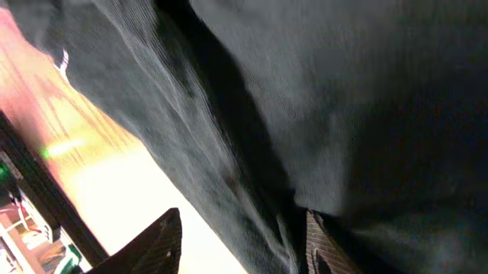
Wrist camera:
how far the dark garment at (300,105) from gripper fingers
2.0 in
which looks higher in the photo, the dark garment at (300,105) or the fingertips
the dark garment at (300,105)
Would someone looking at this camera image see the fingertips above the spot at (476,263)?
yes
